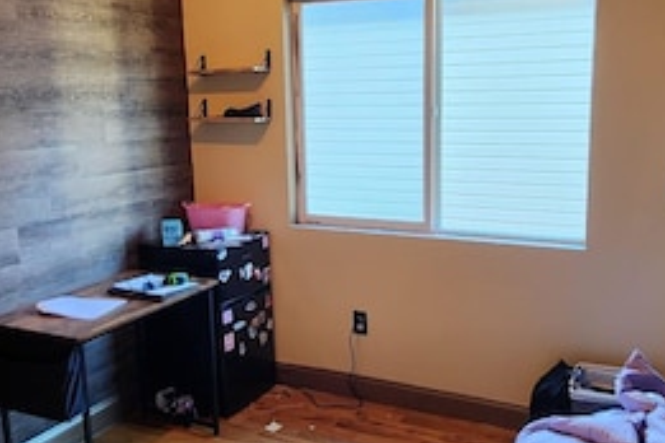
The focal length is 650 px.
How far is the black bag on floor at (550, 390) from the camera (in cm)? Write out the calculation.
Edges: (557, 360), (557, 415)
True size ≈ 21.3 cm
Size in the image = 415 − 360 = 55 px
Depth = focal length × true size / size in the image = 650 × 21.3 / 55 = 251.7 cm
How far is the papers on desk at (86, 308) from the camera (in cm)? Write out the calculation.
Edges: (35, 303), (122, 307)
True size ≈ 33.4 cm
Size in the image = √((122 − 35)² + (307 − 303)²) = 87 px
Depth = focal length × true size / size in the image = 650 × 33.4 / 87 = 249.5 cm
